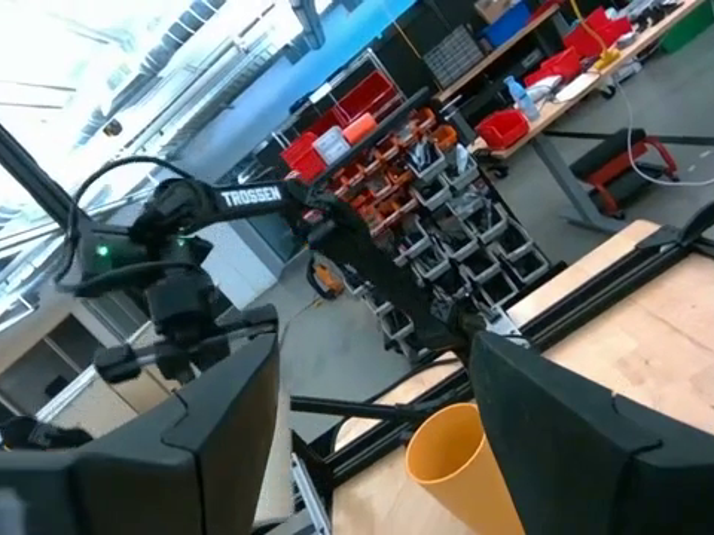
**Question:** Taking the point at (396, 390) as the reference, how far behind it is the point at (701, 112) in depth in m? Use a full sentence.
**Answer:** Taking the point at (396, 390) as the reference, the point at (701, 112) is farther away by 1.91 metres.

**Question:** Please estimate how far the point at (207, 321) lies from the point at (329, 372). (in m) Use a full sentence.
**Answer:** Taking depth into account, the point at (207, 321) and the point at (329, 372) are 3.02 metres apart.

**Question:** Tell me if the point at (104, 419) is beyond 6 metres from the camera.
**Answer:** no

